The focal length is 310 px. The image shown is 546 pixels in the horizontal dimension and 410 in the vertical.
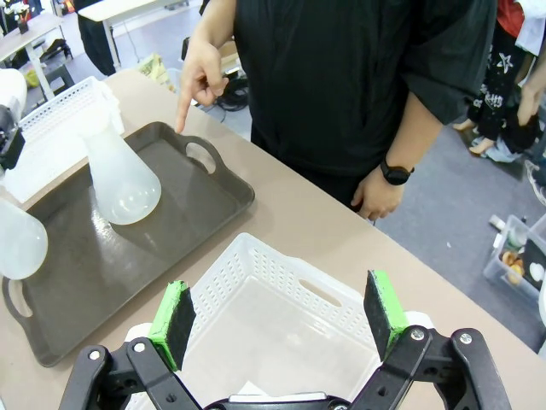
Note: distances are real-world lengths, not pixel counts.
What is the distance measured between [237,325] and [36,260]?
315mm

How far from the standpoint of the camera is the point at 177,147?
1.756 feet

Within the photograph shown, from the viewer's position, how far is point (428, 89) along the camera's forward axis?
362mm

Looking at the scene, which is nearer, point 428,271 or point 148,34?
point 428,271

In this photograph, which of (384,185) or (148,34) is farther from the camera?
(148,34)

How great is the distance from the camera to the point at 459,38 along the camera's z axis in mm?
293

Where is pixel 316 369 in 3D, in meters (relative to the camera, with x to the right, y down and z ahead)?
(0.048, 0.178, 0.320)

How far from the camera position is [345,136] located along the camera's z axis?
47.1 centimetres

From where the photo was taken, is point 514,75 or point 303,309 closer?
point 303,309

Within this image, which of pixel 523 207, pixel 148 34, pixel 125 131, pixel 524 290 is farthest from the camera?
pixel 148 34

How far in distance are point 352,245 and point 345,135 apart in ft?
0.571

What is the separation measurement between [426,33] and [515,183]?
2.046 metres

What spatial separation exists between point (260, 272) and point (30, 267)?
34.3 centimetres

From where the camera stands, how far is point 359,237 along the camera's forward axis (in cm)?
42.8

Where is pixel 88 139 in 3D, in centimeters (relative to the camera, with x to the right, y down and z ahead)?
(-22.3, -8.8, 32.0)

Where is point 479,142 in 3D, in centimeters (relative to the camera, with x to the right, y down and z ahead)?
(146.6, -50.1, 183.2)

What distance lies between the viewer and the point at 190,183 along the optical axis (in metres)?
0.490

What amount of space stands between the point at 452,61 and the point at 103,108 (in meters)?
0.449

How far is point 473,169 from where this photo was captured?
5.803 ft

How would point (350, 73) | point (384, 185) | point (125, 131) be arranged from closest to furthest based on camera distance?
point (350, 73)
point (384, 185)
point (125, 131)

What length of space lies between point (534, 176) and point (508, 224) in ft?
3.002

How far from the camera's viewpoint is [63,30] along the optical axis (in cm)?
373.1

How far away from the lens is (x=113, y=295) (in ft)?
1.220
